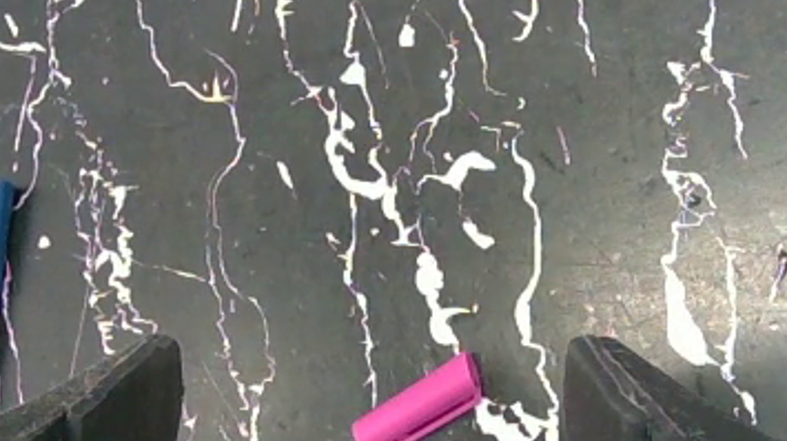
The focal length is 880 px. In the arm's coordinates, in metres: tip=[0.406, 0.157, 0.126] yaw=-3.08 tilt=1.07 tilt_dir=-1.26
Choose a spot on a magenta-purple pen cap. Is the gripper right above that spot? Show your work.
Magenta-purple pen cap: at (448, 391)
Going straight down, the gripper lands at: (536, 362)
Error right in the image ≈ -0.023 m
Error up in the image ≈ -0.009 m
Image right, in the arm's axes = (cos(yaw), sin(yaw)) = (cos(-3.08), sin(-3.08)) = (-0.998, -0.062)
Image up, in the arm's axes = (-sin(yaw), cos(yaw)) = (0.062, -0.998)
Move = error right × image right + error up × image up = -0.023 × (-0.998, -0.062) + (-0.009) × (0.062, -0.998) = (0.022, 0.010) m
Target = tip + move = (0.406, 0.157) + (0.022, 0.010) = (0.428, 0.167) m
Distance to move = √(0.022² + 0.010²) = 0.024 m
Lined up (within 0.02 m)? 0.024 ≥ 0.02, so no
